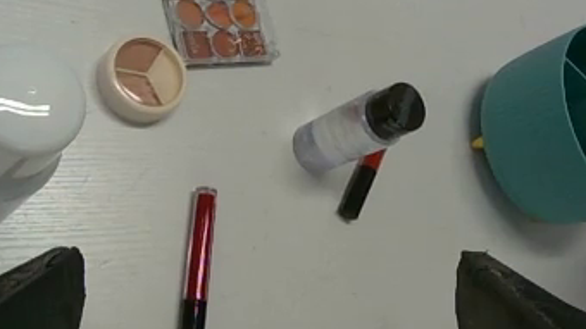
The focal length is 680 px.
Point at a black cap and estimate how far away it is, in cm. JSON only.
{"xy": [393, 109], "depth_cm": 37.9}
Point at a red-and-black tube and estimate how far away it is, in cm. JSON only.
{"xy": [197, 278], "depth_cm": 37.8}
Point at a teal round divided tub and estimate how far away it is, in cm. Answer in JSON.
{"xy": [576, 117], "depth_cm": 49.4}
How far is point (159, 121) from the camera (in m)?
0.397
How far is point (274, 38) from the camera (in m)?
0.454
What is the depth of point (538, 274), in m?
0.563
